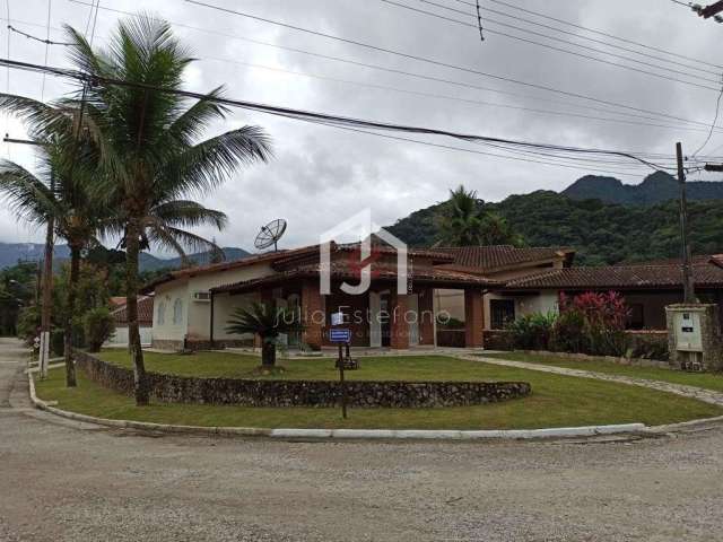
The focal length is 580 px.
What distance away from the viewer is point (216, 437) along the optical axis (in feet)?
32.6

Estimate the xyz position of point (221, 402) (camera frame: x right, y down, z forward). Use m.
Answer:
(-3.00, 2.83, 12.42)

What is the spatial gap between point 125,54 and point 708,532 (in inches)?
492

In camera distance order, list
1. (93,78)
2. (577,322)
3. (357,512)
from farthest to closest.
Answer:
(577,322) > (93,78) > (357,512)

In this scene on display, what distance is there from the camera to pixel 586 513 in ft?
17.0

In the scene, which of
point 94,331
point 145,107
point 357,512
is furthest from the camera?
point 94,331

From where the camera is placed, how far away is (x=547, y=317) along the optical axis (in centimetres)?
2172

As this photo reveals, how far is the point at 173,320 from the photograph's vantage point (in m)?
26.7

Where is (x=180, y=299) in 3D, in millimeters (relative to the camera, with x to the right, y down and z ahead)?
(-8111, 1289, 25828)

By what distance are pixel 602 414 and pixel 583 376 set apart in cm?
480

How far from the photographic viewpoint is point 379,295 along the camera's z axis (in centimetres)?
2416

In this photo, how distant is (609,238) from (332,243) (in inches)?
1156

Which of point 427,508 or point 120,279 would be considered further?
point 120,279

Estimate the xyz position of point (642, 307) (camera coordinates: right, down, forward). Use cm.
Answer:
(1336, 175, 2748)

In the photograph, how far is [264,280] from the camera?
20938mm

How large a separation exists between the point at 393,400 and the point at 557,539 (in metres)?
7.14

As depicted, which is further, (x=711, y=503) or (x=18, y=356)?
(x=18, y=356)

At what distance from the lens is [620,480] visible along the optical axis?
6.44m

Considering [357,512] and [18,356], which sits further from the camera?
[18,356]

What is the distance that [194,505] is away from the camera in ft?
18.3

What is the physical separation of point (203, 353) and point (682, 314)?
16.4m

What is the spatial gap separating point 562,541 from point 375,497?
198 cm

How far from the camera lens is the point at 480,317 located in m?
23.7
